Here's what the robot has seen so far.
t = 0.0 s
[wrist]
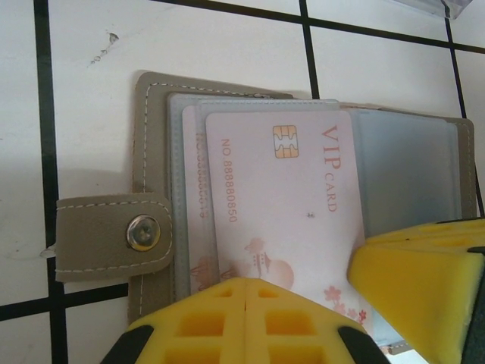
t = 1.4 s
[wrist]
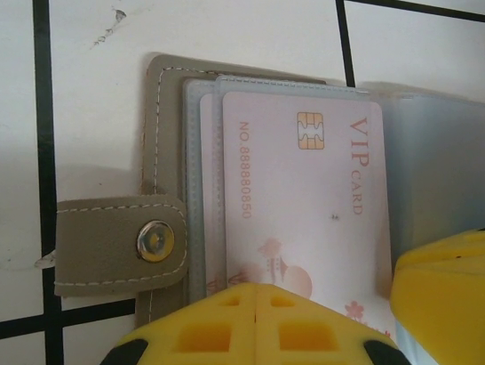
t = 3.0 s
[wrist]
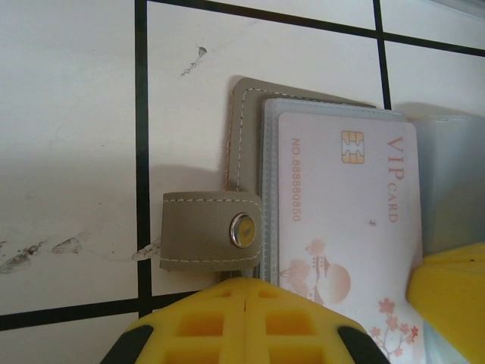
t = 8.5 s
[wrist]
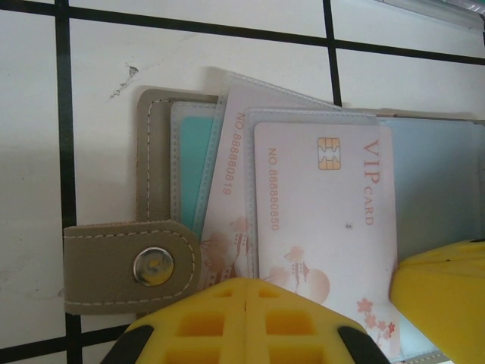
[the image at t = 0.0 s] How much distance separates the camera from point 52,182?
Seen from the camera, point 52,182 lies at a depth of 8.8 cm.
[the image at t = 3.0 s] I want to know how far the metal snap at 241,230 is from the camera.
The estimated depth of the metal snap at 241,230 from the camera is 8.4 cm.
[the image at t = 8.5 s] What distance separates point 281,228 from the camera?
Measured from the camera, point 281,228 is 9.8 cm away.
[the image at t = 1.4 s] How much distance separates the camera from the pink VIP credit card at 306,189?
Measured from the camera, the pink VIP credit card at 306,189 is 10.3 cm away.
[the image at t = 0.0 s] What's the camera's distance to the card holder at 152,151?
The card holder at 152,151 lies at roughly 9.7 cm from the camera.
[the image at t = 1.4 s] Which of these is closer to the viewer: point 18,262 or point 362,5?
Looking at point 18,262 and point 362,5, what sits nearer the lens is point 18,262.
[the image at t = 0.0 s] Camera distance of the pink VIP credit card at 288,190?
The pink VIP credit card at 288,190 appears at a camera distance of 10.1 cm.
